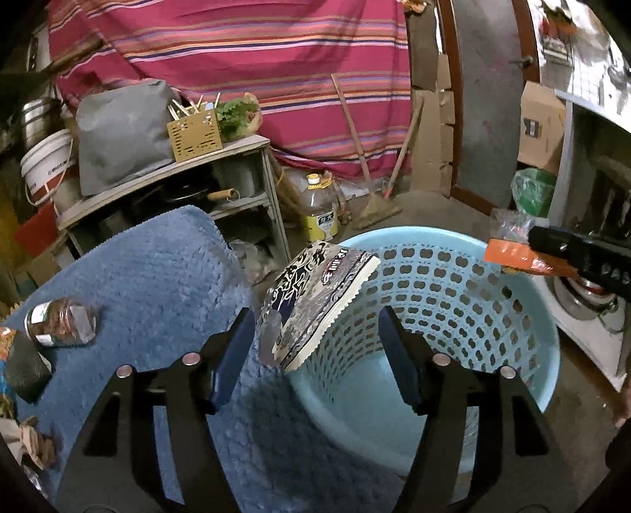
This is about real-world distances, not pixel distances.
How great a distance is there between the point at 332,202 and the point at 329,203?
0.014 metres

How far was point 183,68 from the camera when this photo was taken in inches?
27.31

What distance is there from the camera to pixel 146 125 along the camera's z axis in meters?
0.545

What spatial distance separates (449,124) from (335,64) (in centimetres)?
77.5

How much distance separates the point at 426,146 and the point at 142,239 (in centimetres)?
159.7

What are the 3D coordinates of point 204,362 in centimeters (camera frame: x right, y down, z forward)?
(-3.7, 3.7, 6.9)

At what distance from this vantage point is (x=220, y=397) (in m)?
0.062

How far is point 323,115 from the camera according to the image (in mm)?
1105

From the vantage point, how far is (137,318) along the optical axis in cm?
19.7

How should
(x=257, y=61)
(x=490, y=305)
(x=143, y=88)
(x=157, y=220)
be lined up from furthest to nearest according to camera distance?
1. (x=257, y=61)
2. (x=143, y=88)
3. (x=157, y=220)
4. (x=490, y=305)

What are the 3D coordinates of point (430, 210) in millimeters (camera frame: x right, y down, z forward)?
(682, -241, 1322)

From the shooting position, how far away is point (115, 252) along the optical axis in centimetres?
30.9

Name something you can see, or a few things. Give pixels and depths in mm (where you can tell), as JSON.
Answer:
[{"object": "printed snack packet", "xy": [316, 292]}, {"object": "white bucket", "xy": [47, 166]}, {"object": "wooden shelf", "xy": [166, 174], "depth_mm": 581}, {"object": "blue mat", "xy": [158, 276], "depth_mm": 250}, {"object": "grey bag", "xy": [118, 138]}, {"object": "light blue perforated basket", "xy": [454, 284], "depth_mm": 276}]

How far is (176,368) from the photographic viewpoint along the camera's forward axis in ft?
0.210

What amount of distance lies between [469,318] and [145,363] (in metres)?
0.367

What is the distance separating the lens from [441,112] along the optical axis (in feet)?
3.956

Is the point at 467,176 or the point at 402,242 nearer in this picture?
the point at 402,242
